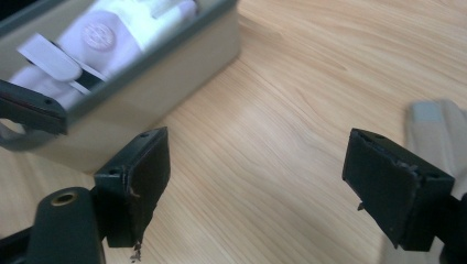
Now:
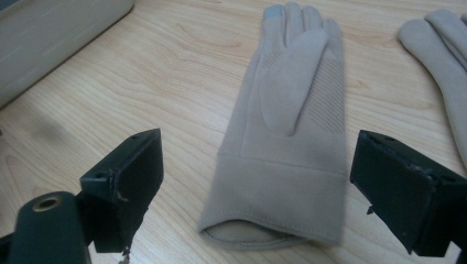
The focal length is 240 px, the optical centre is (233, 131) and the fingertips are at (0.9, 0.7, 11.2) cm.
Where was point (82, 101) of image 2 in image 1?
[197, 175]
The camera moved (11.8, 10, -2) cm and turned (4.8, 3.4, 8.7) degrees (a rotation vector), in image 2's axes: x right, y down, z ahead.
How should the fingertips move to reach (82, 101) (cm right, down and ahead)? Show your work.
Same point in image 1: (197, 175)
Lens distortion: small
Without the rotation = (197, 175) rotated by (-4.8, -3.4, -8.7) degrees = (190, 203)
Disparity in x = 190 - 82 = 108 px
Pixels from centre = 190 - 233 = -43 px
Depth = (focal length * move right - pixels from centre * move ahead) / disparity = (240 * 11.8 - (-43) * (-2)) / 108 = (2832 - 86) / 108 = 2746 / 108 = 25.4 cm
Right of the camera = (x - centre x) * depth / focal length = (82 - 233) * 25.4 / 240 = -16.0 cm
Down from the camera = (y - centre y) * depth / focal length = (101 - 131) * 25.4 / 240 = -3.2 cm
From the fingertips = (right, down, depth) - fingertips = (-16.0, -3.2, 25.4) - (0.9, 0.7, 11.2) = (-16.9, -3.9, 14.2) cm
Between the fingers? no
